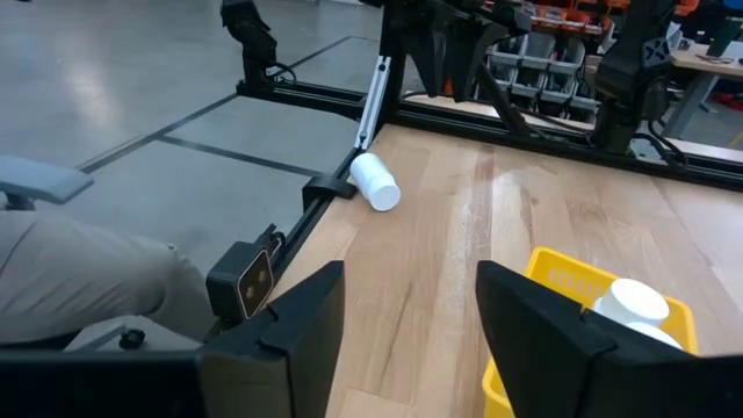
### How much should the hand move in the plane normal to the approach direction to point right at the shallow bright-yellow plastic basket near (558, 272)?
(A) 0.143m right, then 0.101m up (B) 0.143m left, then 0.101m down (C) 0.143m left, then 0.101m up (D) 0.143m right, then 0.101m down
D

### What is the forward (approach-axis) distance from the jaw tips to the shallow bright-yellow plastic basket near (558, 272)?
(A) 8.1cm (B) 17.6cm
B

